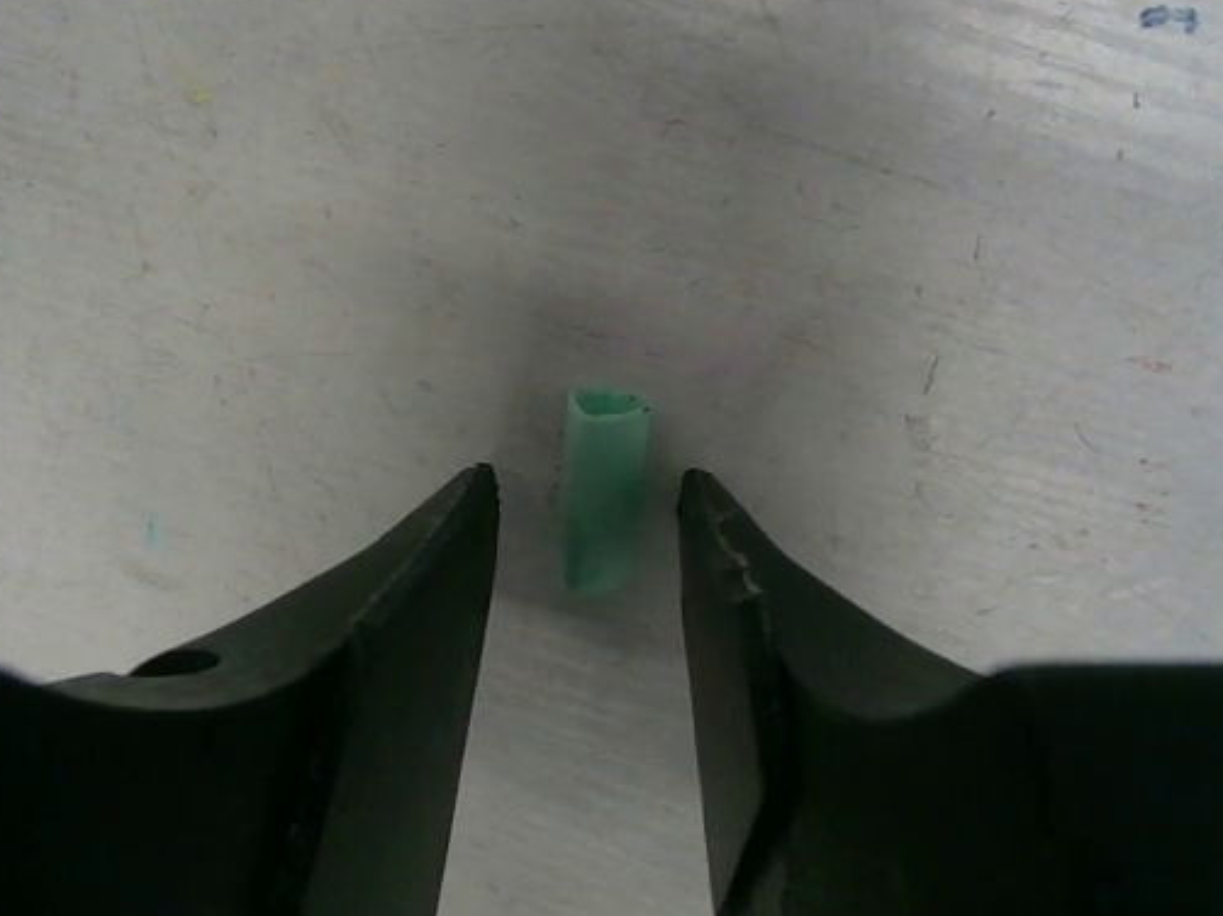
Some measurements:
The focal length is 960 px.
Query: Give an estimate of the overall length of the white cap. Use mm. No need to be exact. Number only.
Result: not in the image
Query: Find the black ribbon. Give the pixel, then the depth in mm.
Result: black ribbon not found
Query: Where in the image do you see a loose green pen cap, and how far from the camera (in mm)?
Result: (605, 503), 146 millimeters
